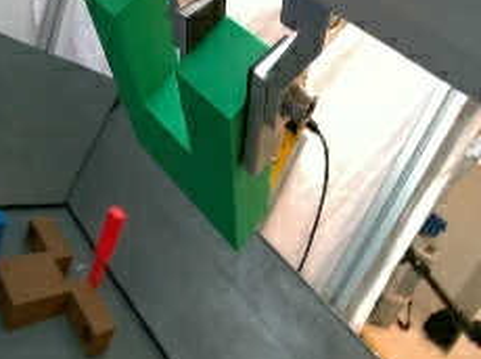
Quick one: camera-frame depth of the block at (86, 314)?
15.5 in
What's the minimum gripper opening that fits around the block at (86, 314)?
1.7 in
